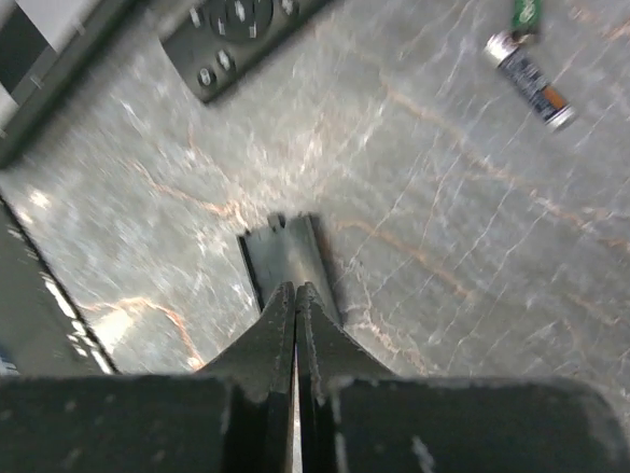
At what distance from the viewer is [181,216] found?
0.761 ft

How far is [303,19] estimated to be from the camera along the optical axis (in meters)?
0.199

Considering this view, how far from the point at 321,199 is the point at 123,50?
12.8 centimetres

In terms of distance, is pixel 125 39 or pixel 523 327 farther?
pixel 125 39

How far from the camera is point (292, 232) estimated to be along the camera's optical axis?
8.26 inches

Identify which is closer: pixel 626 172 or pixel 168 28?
pixel 626 172

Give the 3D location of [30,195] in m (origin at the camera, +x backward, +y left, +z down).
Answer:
(-0.257, 0.161, -0.023)

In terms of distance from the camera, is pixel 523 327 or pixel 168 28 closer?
pixel 523 327

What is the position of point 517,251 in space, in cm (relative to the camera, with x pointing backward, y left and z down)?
(-19.2, -8.2, 0.6)

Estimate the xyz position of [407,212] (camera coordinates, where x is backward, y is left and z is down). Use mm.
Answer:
(-202, -40, -10)

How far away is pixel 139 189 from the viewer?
0.237 meters

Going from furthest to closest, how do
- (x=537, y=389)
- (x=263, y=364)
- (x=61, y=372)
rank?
(x=61, y=372)
(x=263, y=364)
(x=537, y=389)

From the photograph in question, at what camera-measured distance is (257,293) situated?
21.9cm

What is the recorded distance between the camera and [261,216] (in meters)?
0.220

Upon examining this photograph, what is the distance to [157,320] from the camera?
0.241 meters

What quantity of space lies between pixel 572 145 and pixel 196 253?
0.565 ft

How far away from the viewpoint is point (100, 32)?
0.213m

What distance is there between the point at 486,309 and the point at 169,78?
182mm

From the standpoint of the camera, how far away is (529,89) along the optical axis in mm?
178

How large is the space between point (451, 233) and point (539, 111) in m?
0.057

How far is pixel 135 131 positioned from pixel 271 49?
8.4 cm

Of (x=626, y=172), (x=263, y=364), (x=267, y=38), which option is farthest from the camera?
(x=267, y=38)

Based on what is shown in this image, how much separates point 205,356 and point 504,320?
143 mm
